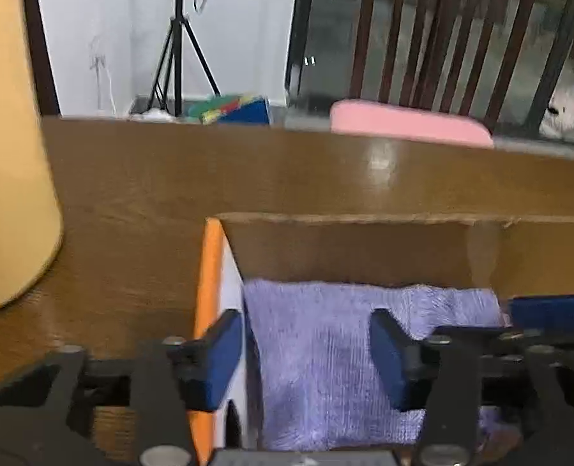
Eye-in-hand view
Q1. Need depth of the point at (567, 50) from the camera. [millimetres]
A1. 1718 millimetres

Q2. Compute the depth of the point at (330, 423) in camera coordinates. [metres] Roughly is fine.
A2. 0.19 metres

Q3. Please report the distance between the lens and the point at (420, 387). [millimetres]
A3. 97 millimetres

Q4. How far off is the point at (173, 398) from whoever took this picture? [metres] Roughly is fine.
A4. 0.08 metres

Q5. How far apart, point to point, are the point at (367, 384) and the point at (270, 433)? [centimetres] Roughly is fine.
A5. 5 centimetres

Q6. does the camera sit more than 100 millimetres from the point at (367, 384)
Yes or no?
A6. Yes

